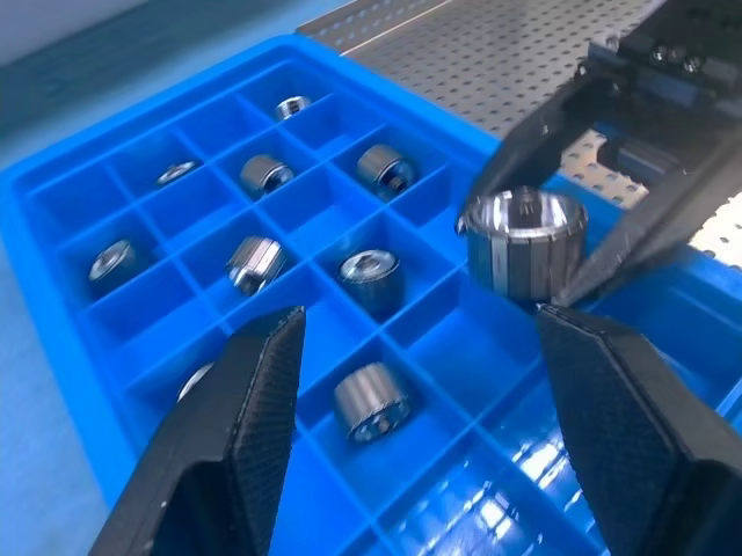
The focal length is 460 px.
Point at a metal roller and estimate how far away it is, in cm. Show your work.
Position in the image: (524, 232)
Edge pixels: (468, 240), (583, 247)
Size in pixels = √((583 - 468)² + (247 - 240)²) = 115 px
Actual size ≈ 3.4 cm
Depth = focal length · actual size / size in pixels = 460 · 3.4 / 115 = 13.6 cm
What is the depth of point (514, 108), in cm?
36.1
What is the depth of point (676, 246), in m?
0.129
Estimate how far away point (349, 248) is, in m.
0.245
